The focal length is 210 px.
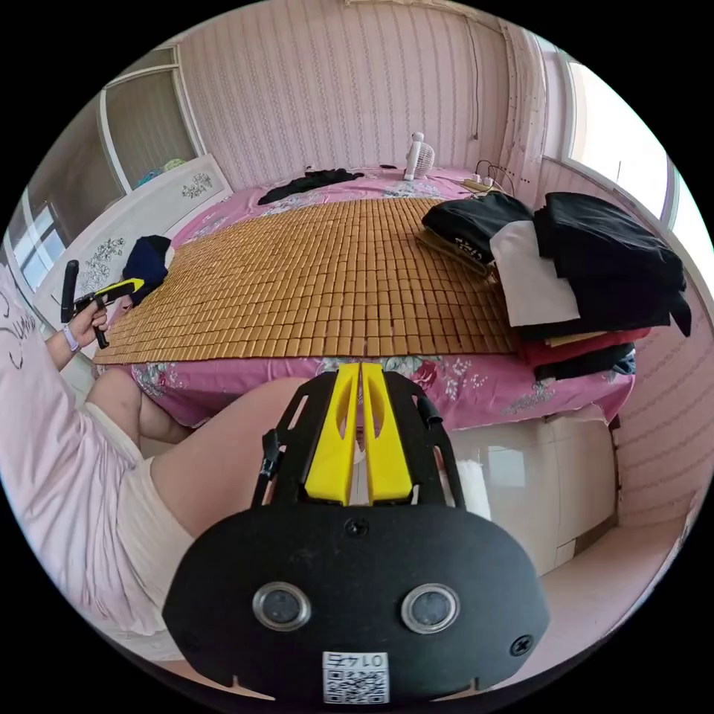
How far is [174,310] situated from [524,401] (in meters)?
1.028

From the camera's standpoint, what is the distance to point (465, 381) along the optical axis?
344mm

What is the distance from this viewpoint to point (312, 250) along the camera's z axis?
1.880 feet

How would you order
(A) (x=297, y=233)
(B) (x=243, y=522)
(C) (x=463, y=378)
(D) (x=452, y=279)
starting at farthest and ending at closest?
(A) (x=297, y=233)
(D) (x=452, y=279)
(C) (x=463, y=378)
(B) (x=243, y=522)

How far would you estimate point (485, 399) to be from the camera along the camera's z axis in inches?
13.87

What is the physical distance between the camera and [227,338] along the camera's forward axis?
1.392 feet

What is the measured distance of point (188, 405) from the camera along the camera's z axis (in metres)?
0.523

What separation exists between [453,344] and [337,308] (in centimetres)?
24.3

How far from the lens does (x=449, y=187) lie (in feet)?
2.945

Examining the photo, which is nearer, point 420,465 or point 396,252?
point 420,465

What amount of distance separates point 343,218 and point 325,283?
0.423 meters

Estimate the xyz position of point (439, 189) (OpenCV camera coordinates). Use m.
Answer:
(0.455, -0.976, 0.863)

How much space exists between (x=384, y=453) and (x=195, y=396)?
22.68 inches

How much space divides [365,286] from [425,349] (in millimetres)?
203

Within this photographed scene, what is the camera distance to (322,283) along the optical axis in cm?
47.4

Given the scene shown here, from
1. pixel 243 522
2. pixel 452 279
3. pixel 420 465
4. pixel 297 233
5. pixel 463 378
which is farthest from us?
pixel 297 233

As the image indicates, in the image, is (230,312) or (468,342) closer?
(468,342)

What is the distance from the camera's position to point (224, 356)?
1.311 ft

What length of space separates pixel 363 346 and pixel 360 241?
0.390m

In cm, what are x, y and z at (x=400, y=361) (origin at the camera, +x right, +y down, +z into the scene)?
(7.4, -0.7, 35.6)

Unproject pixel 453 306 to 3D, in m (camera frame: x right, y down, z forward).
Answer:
(0.202, -0.122, 0.403)

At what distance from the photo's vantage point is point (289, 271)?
523 mm

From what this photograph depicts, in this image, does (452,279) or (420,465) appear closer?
(420,465)
